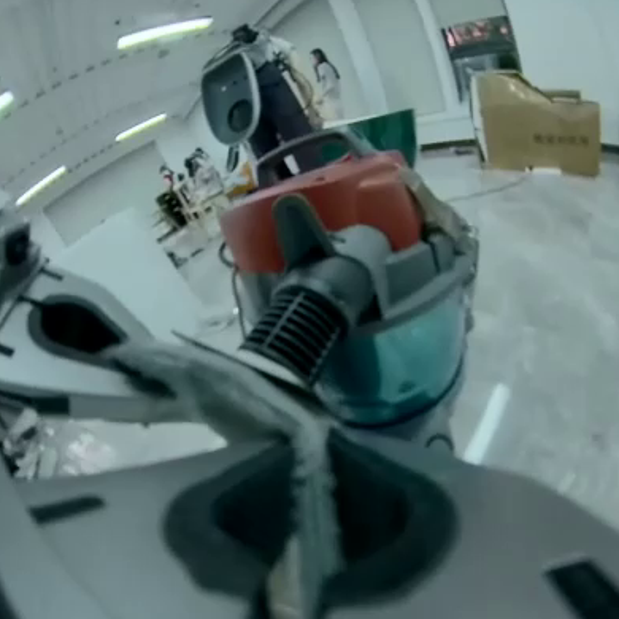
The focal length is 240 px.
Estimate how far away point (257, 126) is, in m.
1.084
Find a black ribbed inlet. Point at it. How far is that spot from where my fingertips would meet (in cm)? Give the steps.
Where the fingertips would meet: at (301, 425), depth: about 10.7 cm
Black ribbed inlet: at (297, 334), depth: about 12.9 cm
Ahead = object depth - fingertip depth = 12.9 - 10.7 = 2.2 cm
Right of the fingertips: about -0.3 cm
Down from the fingertips: about -4.2 cm
Total distance = sqrt(ahead^2 + right^2 + down^2) = sqrt(2.2^2 + (-0.3)^2 + (-4.2)^2) = 4.8 cm
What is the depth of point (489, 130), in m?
1.134
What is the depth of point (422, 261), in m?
0.187
